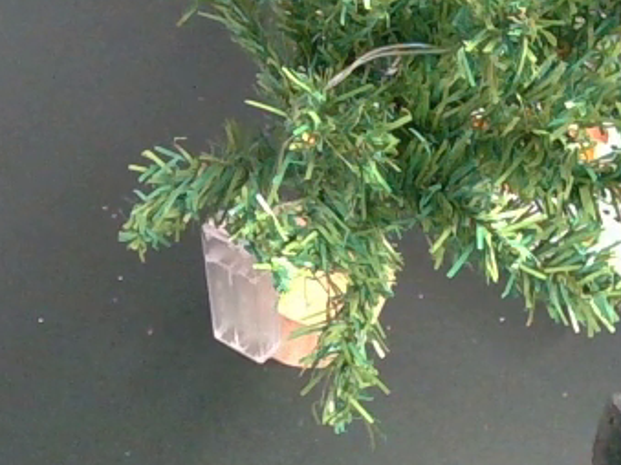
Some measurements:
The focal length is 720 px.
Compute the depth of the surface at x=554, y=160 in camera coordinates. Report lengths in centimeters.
23.5 centimeters
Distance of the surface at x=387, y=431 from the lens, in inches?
17.1 inches
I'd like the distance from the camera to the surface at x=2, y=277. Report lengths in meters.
0.447 meters
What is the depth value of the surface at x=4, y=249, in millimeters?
460 millimeters
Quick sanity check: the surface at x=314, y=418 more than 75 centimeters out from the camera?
No
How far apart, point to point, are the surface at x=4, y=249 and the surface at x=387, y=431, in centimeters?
26.8 centimeters
